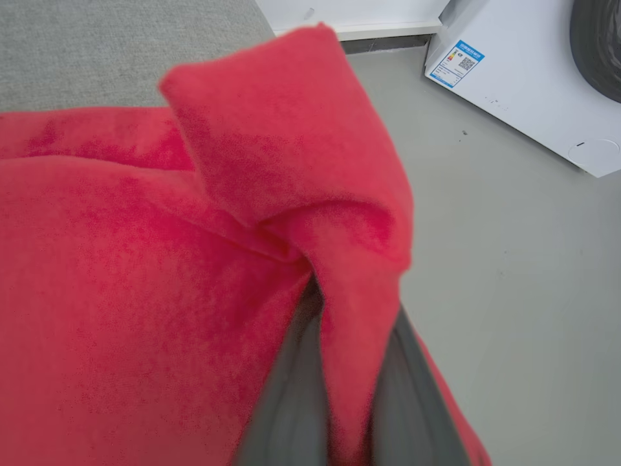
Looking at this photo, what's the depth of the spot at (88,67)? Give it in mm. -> roughly 170 millimetres
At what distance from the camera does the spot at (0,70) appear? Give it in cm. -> roughly 15.4 centimetres
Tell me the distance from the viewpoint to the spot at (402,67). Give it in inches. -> roughly 27.6 inches
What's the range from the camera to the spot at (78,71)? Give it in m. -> roughly 0.167 metres
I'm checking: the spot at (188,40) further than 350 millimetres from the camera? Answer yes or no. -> no
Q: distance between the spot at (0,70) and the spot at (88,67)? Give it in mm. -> roughly 36 millimetres
